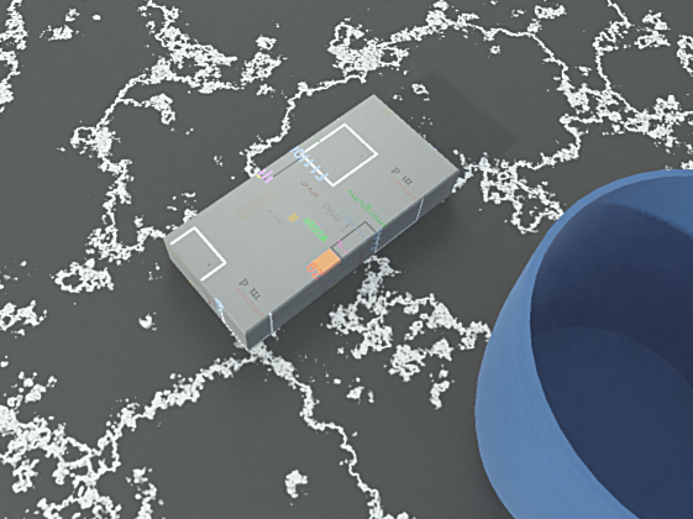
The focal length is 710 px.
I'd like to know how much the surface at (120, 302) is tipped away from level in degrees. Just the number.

0

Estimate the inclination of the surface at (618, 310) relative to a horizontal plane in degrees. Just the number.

77

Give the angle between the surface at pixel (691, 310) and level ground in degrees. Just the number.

82

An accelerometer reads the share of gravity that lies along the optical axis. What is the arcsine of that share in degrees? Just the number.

63

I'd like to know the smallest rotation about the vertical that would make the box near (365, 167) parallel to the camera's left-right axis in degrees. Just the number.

42

